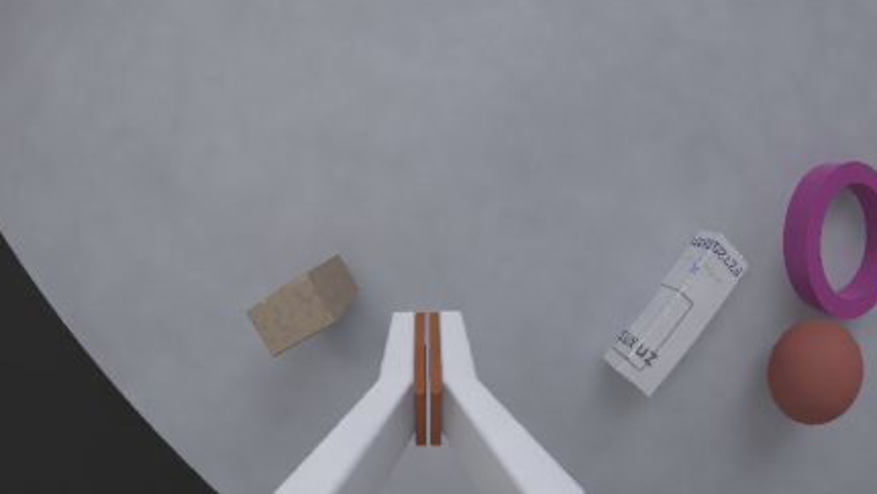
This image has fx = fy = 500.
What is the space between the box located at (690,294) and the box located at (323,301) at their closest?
14.3 cm

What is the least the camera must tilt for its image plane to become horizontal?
6°

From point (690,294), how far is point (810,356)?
8.7 cm

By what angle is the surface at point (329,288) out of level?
90°

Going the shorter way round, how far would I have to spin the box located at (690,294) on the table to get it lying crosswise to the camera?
52°

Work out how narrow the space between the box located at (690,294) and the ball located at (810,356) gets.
5.5 cm

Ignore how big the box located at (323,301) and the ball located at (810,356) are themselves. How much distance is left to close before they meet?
24.9 cm

